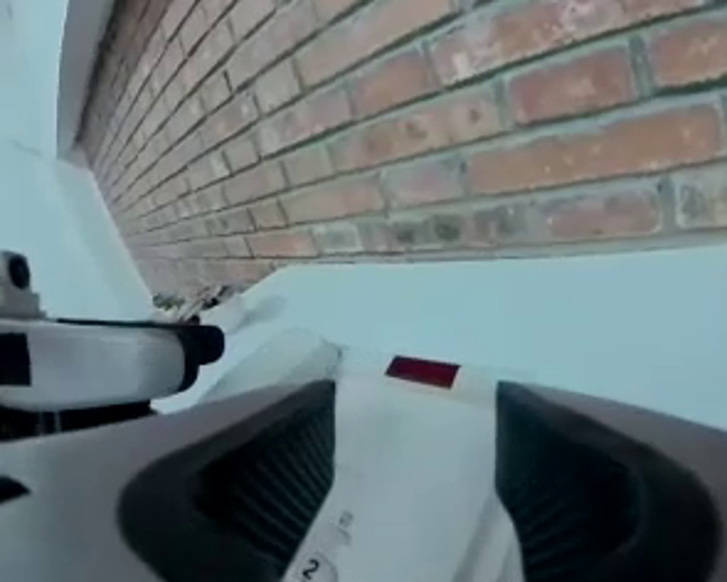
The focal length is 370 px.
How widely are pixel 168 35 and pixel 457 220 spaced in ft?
2.128

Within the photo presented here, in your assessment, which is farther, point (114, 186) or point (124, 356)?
point (114, 186)

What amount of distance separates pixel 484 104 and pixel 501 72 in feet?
0.110

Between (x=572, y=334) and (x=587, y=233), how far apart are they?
10.5 centimetres

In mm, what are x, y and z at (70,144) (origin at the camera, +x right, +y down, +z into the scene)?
(-1441, -623, 1494)

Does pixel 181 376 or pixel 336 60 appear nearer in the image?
pixel 181 376

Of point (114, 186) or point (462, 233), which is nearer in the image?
point (462, 233)

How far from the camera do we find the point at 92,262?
1797mm

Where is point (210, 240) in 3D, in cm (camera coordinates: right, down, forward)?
(-37.3, -11.3, 88.5)

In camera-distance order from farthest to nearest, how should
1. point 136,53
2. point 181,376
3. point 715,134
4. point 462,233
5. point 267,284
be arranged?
point 136,53
point 267,284
point 462,233
point 715,134
point 181,376

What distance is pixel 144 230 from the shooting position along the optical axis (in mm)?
1343

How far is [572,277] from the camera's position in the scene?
29.6 centimetres

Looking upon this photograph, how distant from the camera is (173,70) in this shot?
612 mm

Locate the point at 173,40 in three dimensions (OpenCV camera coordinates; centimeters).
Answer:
(-37.0, -44.0, 56.2)

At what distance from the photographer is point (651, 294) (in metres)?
0.229

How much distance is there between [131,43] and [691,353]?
1086 millimetres

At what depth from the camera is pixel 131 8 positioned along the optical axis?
61.6 cm

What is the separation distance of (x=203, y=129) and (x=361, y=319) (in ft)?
1.663

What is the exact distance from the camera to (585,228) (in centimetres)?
29.2

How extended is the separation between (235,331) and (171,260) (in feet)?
3.018

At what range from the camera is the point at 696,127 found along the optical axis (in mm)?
187

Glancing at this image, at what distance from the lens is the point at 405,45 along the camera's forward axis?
301 mm

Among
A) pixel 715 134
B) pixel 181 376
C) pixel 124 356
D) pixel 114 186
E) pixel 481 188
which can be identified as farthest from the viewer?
pixel 114 186
